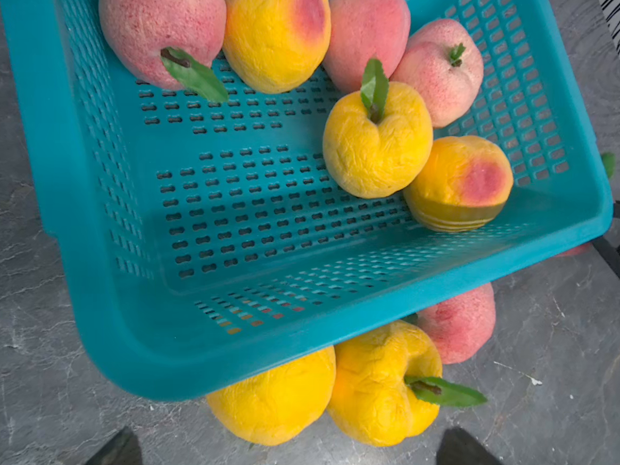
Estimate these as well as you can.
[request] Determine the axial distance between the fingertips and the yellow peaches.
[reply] Still 61 millimeters.
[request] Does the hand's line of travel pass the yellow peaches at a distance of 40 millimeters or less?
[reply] No
